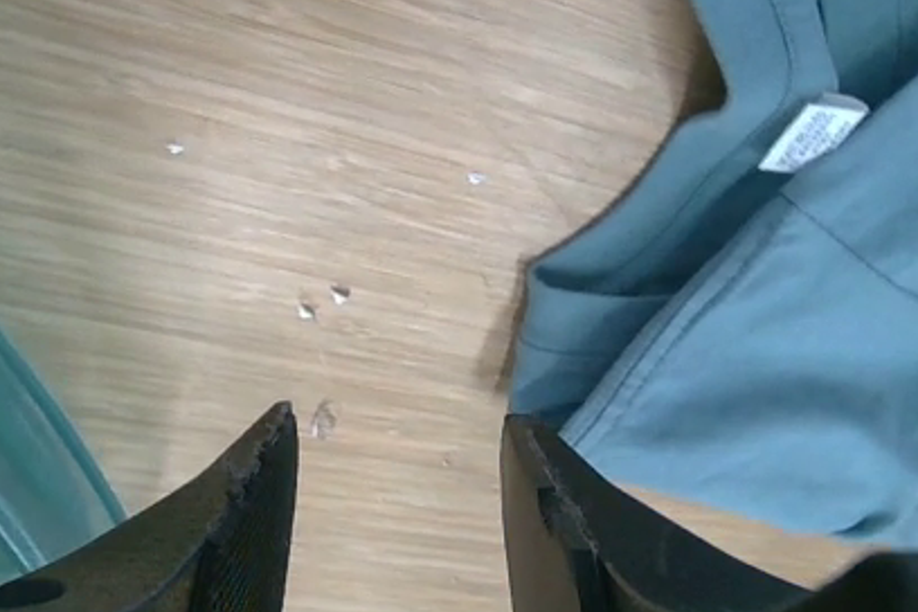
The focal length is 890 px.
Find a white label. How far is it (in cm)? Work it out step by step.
Pixel: (824, 120)
Edge pixels: (785, 171), (846, 96)
Size in the image = √((846 − 785)² + (171 − 96)²) = 97 px
True size ≈ 2.5 cm
Depth = focal length × true size ÷ size in the image = 890 × 2.5 ÷ 97 = 22.9 cm
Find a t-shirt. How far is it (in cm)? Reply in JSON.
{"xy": [880, 345], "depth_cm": 29.2}
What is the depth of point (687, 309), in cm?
25.2
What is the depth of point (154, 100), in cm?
22.2
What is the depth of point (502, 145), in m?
0.246
